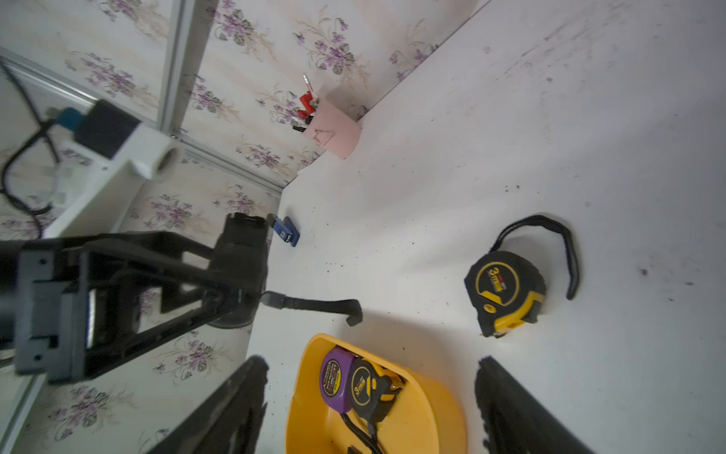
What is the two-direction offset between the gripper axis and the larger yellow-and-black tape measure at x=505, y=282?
Right by 4.8 inches, down by 2.2 inches.

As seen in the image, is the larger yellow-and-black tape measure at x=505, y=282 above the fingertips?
Yes.

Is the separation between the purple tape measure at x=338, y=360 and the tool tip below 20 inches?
Yes.

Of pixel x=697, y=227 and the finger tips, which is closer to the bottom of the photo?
The finger tips.

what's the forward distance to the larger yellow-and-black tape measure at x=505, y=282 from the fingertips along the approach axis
4.7 inches.

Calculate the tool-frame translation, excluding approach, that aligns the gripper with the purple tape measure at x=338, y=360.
Left by 1.6 inches, down by 9.2 inches.

